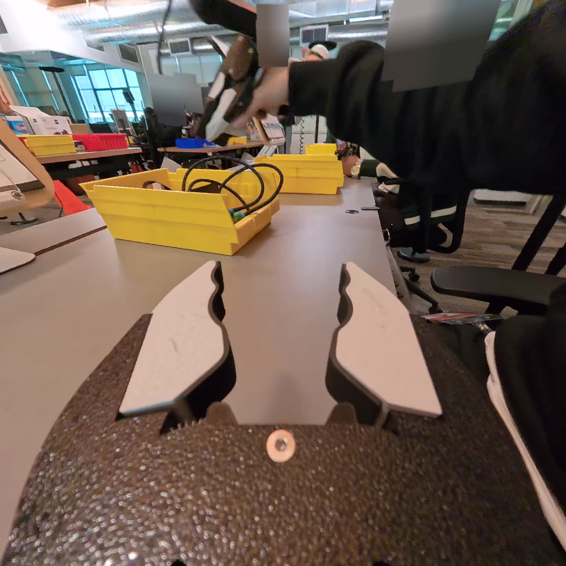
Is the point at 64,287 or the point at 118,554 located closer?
the point at 118,554

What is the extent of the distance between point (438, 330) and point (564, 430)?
0.509 feet

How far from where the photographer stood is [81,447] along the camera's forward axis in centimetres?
5.2

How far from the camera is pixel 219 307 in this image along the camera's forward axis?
10.4cm

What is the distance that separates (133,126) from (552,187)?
220.67 inches

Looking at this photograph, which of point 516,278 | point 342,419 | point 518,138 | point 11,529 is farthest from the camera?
point 516,278

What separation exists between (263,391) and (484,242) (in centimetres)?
286.0

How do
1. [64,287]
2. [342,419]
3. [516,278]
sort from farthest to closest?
[516,278] → [64,287] → [342,419]

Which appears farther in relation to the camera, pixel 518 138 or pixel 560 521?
pixel 518 138

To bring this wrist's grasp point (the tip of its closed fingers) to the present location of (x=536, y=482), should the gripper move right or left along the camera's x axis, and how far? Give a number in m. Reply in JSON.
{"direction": "right", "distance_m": 0.191}

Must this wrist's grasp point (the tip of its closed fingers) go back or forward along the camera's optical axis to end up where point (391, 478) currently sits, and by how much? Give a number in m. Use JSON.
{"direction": "back", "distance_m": 0.098}

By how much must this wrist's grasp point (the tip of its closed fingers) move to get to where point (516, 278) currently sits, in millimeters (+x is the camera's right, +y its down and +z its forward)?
(383, 3, 246)

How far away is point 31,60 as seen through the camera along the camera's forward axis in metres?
4.914

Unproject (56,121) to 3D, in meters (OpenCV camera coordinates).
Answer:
(-1.800, -1.283, 1.884)

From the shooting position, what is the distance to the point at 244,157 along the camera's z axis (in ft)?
12.937

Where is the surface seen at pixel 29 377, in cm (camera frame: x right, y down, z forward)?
(-22.0, 8.2, 20.6)

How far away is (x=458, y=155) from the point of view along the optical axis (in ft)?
0.990

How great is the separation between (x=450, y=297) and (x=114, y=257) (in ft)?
5.747

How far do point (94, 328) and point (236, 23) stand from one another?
0.406 metres

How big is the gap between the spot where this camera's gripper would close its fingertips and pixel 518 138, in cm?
31.2

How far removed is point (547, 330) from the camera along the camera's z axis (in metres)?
0.236

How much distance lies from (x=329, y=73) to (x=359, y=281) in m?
0.366

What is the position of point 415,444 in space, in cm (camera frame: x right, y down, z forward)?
(2.9, 3.6, 5.2)

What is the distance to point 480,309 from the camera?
141.8cm

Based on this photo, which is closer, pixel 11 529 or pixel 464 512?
pixel 464 512

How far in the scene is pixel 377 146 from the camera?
0.345 metres

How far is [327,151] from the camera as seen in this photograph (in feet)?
4.412
